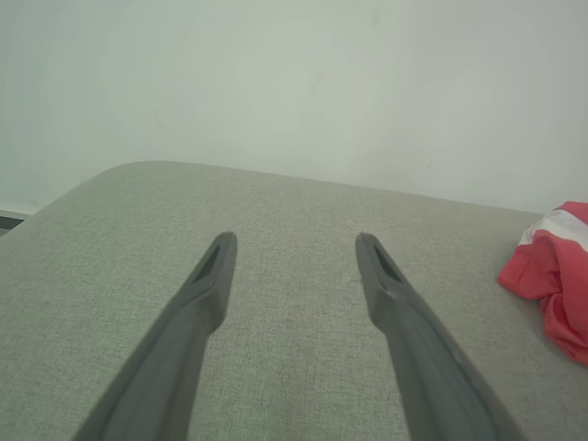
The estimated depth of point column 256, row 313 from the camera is 224 mm.
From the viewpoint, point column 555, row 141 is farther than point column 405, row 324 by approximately 535 mm.
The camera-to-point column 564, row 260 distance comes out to 227 mm.
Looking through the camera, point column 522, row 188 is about 655 mm away.
